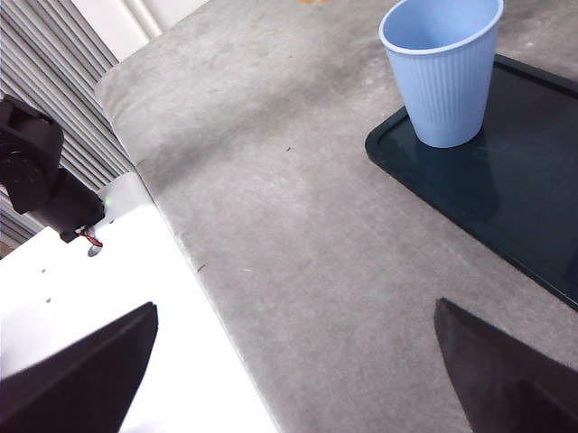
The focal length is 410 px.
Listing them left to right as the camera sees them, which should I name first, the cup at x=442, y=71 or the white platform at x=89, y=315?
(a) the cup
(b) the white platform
(b) the white platform
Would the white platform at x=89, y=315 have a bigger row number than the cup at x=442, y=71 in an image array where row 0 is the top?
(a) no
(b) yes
(b) yes
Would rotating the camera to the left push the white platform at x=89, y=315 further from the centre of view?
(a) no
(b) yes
(a) no
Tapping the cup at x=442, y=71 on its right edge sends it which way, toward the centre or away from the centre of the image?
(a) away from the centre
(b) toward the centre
(b) toward the centre
